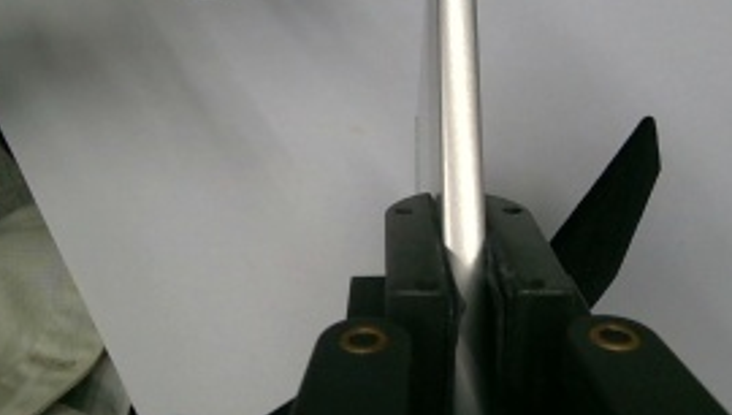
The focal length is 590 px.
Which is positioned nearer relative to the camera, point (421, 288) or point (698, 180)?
point (421, 288)

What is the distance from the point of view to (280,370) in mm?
281

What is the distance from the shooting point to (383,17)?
319mm

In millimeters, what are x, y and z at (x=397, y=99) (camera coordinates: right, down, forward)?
(17, -56, 304)

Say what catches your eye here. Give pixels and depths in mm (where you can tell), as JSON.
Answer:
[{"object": "bright bar", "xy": [456, 80], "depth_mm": 94}, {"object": "black prop leg", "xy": [608, 215]}]

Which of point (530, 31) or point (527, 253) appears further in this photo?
point (530, 31)

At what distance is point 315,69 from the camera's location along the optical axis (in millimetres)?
319

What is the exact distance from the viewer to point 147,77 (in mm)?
341

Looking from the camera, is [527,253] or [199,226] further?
[199,226]

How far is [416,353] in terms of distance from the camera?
0.078 meters

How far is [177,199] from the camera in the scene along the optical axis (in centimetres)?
31.7

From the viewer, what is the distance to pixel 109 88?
0.344 m

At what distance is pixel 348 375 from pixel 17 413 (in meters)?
0.326

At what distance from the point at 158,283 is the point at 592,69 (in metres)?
0.244

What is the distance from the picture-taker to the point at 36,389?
33.3 centimetres

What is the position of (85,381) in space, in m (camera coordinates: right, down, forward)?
(-0.161, 0.100, 0.349)

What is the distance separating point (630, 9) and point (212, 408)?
28.4 centimetres

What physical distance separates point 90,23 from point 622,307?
1.095 feet
